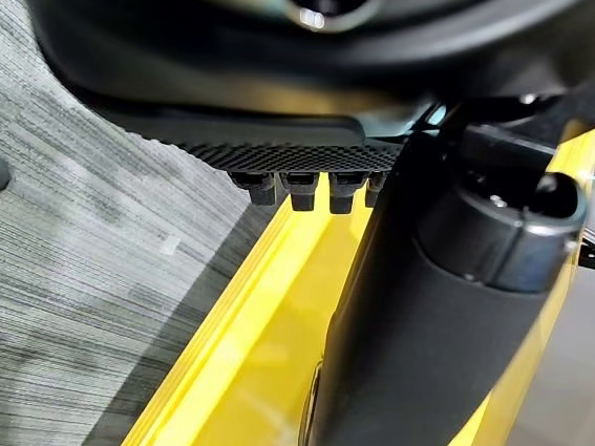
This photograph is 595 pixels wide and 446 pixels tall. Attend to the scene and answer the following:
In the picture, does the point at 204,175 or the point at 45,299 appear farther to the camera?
the point at 204,175

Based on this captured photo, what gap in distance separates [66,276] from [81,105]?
0.953 feet

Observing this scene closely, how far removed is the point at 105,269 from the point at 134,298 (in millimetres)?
84

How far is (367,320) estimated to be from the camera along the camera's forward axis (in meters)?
0.07

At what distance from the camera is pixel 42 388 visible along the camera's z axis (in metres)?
0.60

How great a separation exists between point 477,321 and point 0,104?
0.66 m

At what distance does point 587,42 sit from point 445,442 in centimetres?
8.5

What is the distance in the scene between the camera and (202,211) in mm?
715

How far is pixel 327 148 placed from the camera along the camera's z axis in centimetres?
7.9

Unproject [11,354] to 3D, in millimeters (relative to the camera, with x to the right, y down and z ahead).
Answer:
(-477, 220, 564)

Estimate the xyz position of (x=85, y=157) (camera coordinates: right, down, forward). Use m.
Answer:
(-0.350, -0.107, 0.570)

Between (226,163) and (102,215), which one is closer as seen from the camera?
(226,163)

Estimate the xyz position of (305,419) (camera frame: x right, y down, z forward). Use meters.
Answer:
(0.003, 0.065, 0.103)

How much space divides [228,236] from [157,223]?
15.8cm

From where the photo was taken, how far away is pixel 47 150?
1.768ft

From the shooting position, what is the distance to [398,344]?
6.3cm

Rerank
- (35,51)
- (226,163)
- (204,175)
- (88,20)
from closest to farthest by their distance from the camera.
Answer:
1. (88,20)
2. (226,163)
3. (35,51)
4. (204,175)

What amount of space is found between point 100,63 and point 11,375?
29.23 inches

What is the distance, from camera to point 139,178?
62.7 cm

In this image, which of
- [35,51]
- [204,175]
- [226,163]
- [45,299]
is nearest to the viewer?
[226,163]

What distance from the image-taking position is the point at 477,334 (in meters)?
0.06

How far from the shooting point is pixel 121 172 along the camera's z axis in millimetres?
607

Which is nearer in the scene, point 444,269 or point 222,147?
point 444,269
